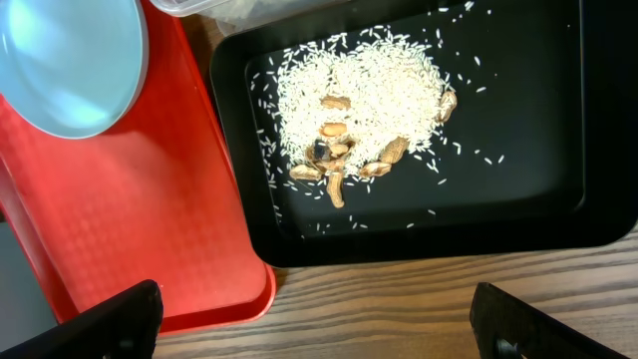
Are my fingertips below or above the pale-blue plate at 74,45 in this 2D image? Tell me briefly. The fingertips appear below the pale-blue plate at 74,45 in the 2D image.
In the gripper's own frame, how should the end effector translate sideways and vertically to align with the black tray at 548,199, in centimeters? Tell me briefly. Go 18 centimeters right and 5 centimeters down.
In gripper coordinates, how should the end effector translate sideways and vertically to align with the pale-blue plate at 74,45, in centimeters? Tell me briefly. You'd move 23 centimeters left and 6 centimeters up.
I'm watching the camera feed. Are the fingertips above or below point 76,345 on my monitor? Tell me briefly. In the photo, the fingertips are above point 76,345.
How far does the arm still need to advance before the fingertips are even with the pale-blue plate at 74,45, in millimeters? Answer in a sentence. The fingertips would come level with the pale-blue plate at 74,45 after a forward move of 260 millimeters.
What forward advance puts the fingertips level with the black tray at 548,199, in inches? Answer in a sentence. The black tray at 548,199 lies ahead of the gripper tips, along the gripper axis, by 6 inches.
